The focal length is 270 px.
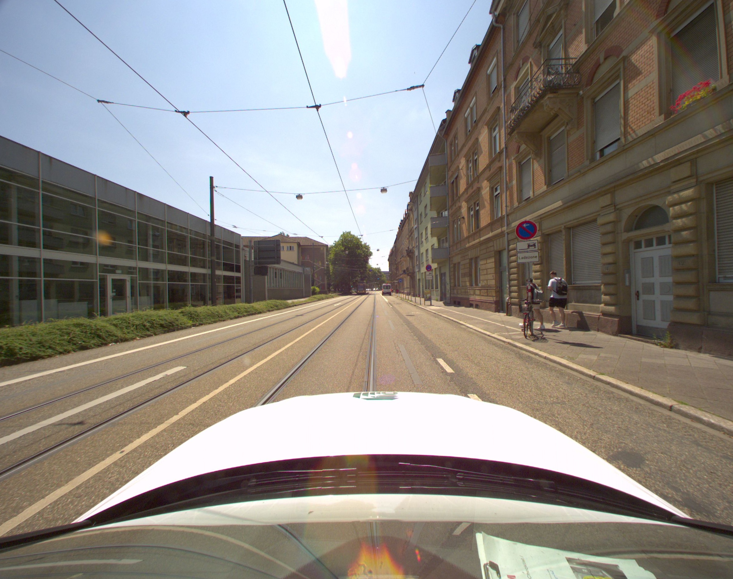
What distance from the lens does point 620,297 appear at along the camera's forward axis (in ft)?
24.5

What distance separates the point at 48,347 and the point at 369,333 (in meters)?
8.47

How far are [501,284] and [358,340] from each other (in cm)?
1023

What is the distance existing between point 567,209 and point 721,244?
4.30m

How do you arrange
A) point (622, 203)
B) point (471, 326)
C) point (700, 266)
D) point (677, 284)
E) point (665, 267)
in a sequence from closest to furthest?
1. point (700, 266)
2. point (677, 284)
3. point (665, 267)
4. point (622, 203)
5. point (471, 326)

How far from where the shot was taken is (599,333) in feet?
25.4

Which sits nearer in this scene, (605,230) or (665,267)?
(665,267)

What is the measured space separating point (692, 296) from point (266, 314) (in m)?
18.8

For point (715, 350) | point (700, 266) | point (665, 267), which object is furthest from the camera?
point (665, 267)

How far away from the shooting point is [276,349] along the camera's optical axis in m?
6.92

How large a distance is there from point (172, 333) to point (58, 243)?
23636 millimetres

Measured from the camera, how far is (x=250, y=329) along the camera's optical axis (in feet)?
35.4

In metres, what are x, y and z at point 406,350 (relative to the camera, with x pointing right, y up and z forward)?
(0.85, -1.51, 6.68)

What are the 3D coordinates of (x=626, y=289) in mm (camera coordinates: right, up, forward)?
(6886, -49, 7419)

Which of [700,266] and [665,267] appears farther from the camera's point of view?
[665,267]

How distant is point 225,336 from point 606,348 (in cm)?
1079

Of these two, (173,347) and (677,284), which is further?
(173,347)

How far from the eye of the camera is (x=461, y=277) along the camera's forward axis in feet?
68.0

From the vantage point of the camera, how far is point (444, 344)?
24.4 feet

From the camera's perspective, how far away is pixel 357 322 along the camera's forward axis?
499 inches

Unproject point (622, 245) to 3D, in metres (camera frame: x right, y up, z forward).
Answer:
(6.78, 1.13, 7.43)

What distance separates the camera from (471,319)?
12.4 metres

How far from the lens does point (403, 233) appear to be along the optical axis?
61428 millimetres
